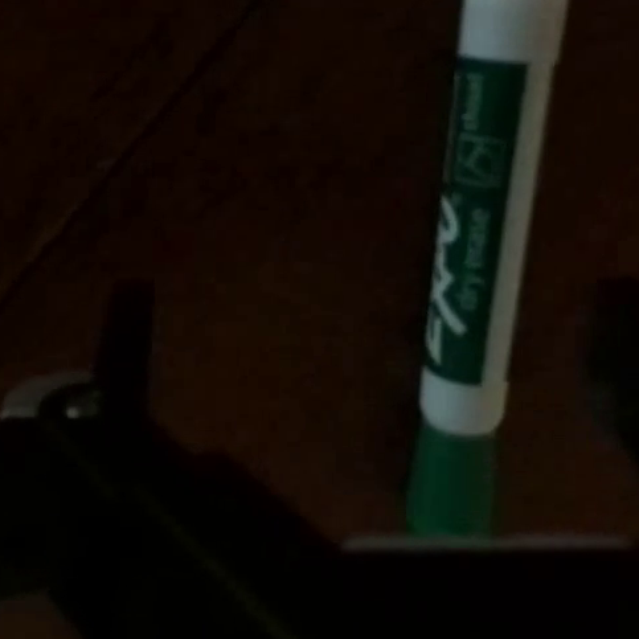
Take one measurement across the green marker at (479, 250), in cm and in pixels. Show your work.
True span ~ 1.8 cm
Edge pixels: (434, 246), (525, 256)
Span in the image = sqrt((525 - 434)**2 + (256 - 246)**2) = 92 px
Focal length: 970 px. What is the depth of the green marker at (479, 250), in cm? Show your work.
Distance = focal length * true span / span in the image = 970 * 1.8 / 92 = 19.0 cm
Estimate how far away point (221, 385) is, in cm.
20.2
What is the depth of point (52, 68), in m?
0.180
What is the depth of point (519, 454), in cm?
21.7
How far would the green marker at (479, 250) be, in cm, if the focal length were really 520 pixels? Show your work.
Distance = focal length * true span / span in the image = 520 * 1.8 / 92 = 10.2 cm
